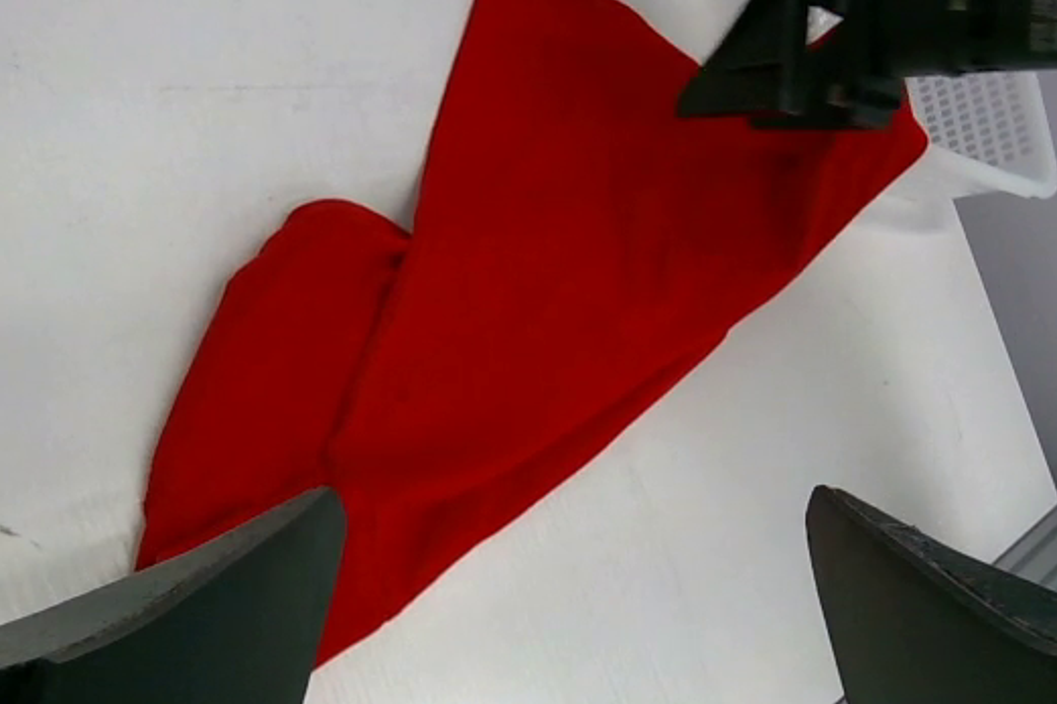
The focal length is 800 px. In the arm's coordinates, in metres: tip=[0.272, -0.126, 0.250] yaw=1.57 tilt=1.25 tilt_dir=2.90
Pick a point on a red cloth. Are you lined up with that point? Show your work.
Red cloth: pixel (439, 372)
Going straight down, the gripper lands at: (262, 587)
Offset right in the image ≈ 0.070 m
Offset up in the image ≈ 0.107 m
Image right, in the arm's axes = (cos(yaw), sin(yaw)) = (cos(1.57), sin(1.57)) = (0.001, 1.000)
Image up, in the arm's axes = (-sin(yaw), cos(yaw)) = (-1.000, 0.001)
Move = offset right * image right + offset up * image up = 0.070 * (0.001, 1.000) + 0.107 * (-1.000, 0.001) = (-0.107, 0.070) m
Target = tip + move = (0.272, -0.126) + (-0.107, 0.070) = (0.165, -0.056) m
Length of the move = sqrt((-0.107)^2 + 0.070^2) = 0.128 m
Lined up (within 0.02 m)? 0.128 >= 0.02, so no
